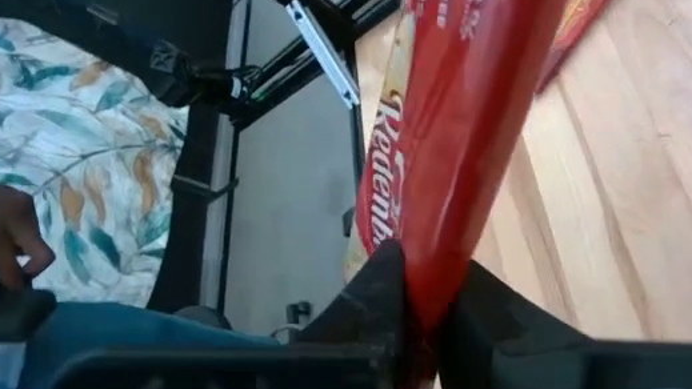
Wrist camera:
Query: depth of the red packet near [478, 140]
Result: The red packet near [478, 140] sits 6.7cm from the camera.
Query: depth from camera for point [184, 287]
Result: The photo places point [184, 287] at a depth of 222.9cm.
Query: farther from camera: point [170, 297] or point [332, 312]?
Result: As for point [170, 297] and point [332, 312], the farther away is point [170, 297].
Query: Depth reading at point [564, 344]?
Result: The photo places point [564, 344] at a depth of 5.7cm.
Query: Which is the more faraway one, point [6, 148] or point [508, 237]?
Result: Measured from the camera, the farther of point [6, 148] and point [508, 237] is point [6, 148].
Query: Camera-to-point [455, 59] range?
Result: From the viewpoint of this photo, point [455, 59] is 7.0cm away.
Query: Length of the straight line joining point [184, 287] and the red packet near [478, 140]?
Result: The segment joining point [184, 287] and the red packet near [478, 140] has a length of 236.5cm.
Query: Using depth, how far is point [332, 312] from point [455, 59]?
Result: The straight-line distance between point [332, 312] and point [455, 59] is 4.5cm.
